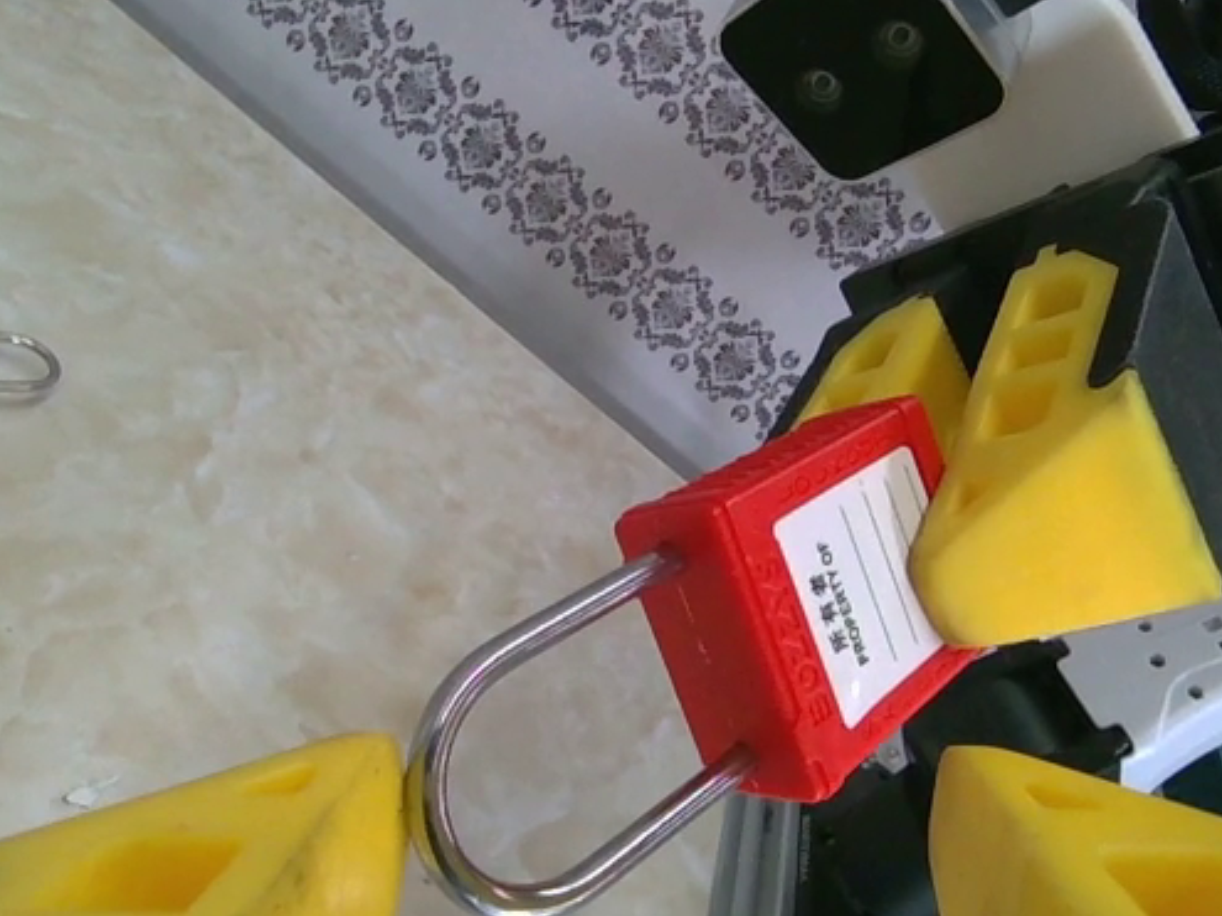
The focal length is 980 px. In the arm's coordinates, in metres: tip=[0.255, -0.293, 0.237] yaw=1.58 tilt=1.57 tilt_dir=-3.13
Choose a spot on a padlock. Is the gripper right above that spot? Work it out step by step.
Padlock: pixel (766, 569)
Spot straight below the gripper: (609, 849)
Gap right in the image ≈ 0.003 m
Gap up in the image ≈ 0.026 m
Image right, in the arm's axes = (cos(yaw), sin(yaw)) = (cos(1.58), sin(1.58)) = (-0.009, 1.000)
Image up, in the arm's axes = (-sin(yaw), cos(yaw)) = (-1.000, -0.009)
Move = gap right · image right + gap up · image up = 0.003 · (-0.009, 1.000) + 0.026 · (-1.000, -0.009) = (-0.026, 0.003) m
Goal = tip + move = (0.255, -0.293) + (-0.026, 0.003) = (0.229, -0.290) m
Length of the move = √((-0.026)² + 0.003²) = 0.026 m
Lined up (within 0.02 m)? 0.026 ≥ 0.02, so no
